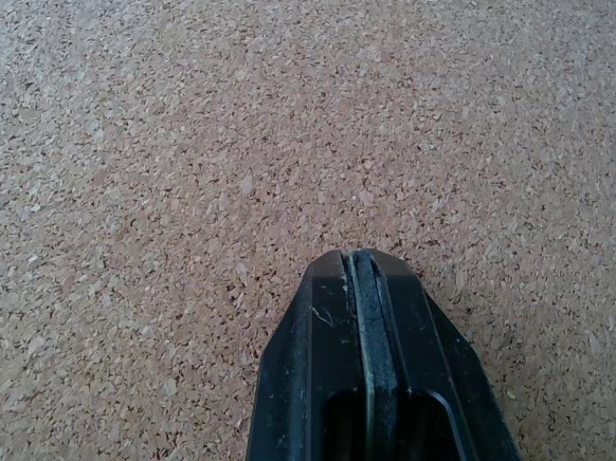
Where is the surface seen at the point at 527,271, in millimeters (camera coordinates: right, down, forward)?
(57, 11, 107)

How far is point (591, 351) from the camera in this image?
3.93 inches

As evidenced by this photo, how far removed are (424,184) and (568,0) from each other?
0.321 feet

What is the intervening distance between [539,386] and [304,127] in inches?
3.56

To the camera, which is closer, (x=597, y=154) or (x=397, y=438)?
(x=397, y=438)

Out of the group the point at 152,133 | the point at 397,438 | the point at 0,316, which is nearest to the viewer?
the point at 397,438

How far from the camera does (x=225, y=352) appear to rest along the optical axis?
96 millimetres

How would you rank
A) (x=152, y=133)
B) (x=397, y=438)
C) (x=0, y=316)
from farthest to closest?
(x=152, y=133) > (x=0, y=316) > (x=397, y=438)

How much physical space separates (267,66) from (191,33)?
0.03 meters

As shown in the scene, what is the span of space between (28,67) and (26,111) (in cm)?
1.7

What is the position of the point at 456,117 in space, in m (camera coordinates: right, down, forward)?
(0.045, -0.034, 0.125)

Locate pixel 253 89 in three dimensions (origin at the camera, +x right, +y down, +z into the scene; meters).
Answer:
(-0.016, -0.043, 0.126)

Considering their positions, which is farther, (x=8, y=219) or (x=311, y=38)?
(x=311, y=38)

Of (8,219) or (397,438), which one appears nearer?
(397,438)

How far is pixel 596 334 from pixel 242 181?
99 millimetres

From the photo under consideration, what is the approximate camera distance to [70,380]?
0.09 m

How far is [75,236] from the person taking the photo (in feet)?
0.35

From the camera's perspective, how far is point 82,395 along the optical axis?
0.09 m

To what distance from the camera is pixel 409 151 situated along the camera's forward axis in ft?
0.39

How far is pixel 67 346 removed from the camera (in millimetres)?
95

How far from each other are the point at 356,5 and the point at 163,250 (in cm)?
10.3

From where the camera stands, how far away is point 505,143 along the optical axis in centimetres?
12.2

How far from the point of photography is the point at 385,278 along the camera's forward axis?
0.08 meters
